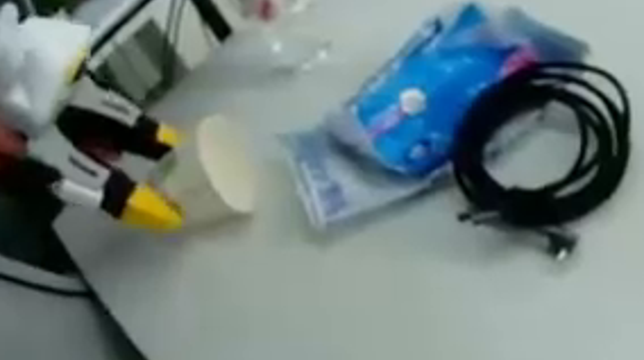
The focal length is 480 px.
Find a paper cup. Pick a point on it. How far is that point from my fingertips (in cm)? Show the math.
Where the fingertips would meet: at (425, 350), depth ≈ 12.8 cm
Paper cup: at (209, 173), depth ≈ 31.0 cm
Forward = object depth - fingertip depth = 31.0 - 12.8 = 18.2 cm
Right of the fingertips ≈ -13.0 cm
Down from the fingertips ≈ -4.3 cm
Total distance = √(forward² + right² + down²) = √(18.2² + (-13.0)² + (-4.3)²) = 22.8 cm
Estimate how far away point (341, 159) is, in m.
0.324
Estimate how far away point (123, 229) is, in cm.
40.3
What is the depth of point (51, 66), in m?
0.247
